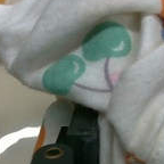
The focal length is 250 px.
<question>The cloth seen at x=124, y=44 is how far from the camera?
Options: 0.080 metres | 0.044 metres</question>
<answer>0.080 metres</answer>
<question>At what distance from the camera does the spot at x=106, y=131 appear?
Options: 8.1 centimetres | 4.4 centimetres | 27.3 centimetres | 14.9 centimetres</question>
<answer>8.1 centimetres</answer>
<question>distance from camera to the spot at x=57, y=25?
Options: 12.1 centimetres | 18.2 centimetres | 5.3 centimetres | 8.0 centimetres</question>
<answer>8.0 centimetres</answer>
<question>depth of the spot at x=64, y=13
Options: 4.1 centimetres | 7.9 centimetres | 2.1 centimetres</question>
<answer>7.9 centimetres</answer>
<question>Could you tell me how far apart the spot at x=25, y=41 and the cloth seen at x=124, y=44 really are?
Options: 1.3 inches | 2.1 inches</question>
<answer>1.3 inches</answer>
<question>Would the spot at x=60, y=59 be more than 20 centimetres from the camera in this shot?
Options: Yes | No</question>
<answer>No</answer>
